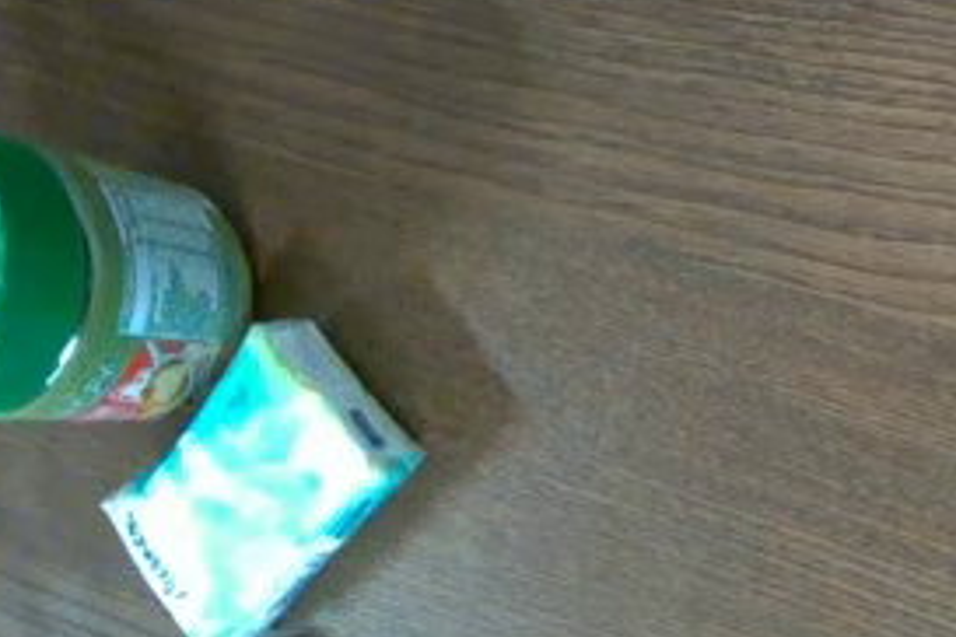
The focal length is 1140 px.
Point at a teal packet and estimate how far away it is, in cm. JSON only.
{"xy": [292, 460], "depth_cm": 27.4}
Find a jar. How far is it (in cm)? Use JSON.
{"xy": [19, 274], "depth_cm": 24.2}
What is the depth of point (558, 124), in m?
0.281
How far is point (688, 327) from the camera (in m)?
0.268
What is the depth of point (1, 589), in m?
0.350
